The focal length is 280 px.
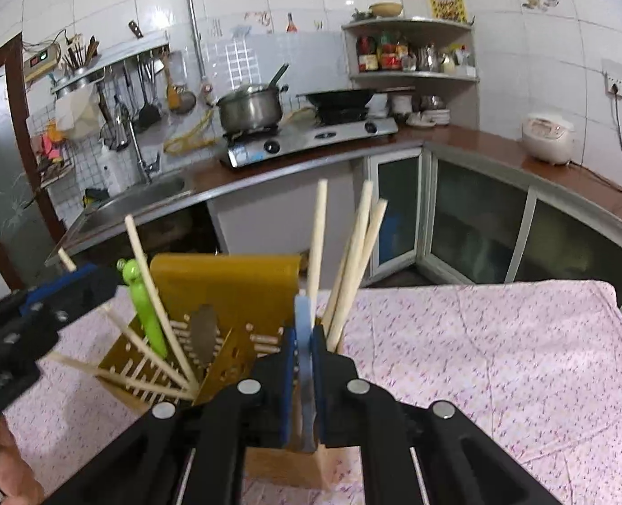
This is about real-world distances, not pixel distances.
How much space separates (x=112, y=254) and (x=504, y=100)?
193.0 cm

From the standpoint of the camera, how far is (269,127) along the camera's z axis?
3.236 ft

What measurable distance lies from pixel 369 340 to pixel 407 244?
1.162 meters

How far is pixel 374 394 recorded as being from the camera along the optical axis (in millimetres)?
75

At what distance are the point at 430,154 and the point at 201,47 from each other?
3.835 ft

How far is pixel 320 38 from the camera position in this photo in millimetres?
1215

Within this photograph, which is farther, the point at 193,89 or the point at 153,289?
the point at 193,89

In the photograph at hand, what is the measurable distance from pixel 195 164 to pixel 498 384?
132.6 centimetres

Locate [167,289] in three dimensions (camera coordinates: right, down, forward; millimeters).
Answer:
(-100, 25, 174)

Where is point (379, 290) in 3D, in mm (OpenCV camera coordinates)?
(91, 50, 357)

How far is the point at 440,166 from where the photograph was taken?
1.086m

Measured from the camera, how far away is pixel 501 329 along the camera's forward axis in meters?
0.263

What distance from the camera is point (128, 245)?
81.2 cm

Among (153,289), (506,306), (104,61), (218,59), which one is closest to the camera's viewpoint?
(153,289)

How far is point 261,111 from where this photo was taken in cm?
92.4

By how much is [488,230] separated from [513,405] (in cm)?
98.6

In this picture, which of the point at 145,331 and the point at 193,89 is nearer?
the point at 145,331

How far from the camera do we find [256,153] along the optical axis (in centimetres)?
87.7

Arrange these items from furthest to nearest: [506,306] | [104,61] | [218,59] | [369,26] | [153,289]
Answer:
[369,26] → [218,59] → [104,61] → [506,306] → [153,289]

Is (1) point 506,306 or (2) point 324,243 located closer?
(1) point 506,306

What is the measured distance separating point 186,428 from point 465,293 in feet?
1.154

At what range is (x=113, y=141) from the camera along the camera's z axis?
3.208ft

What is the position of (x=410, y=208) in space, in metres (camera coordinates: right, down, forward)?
(0.467, -0.209, 1.243)
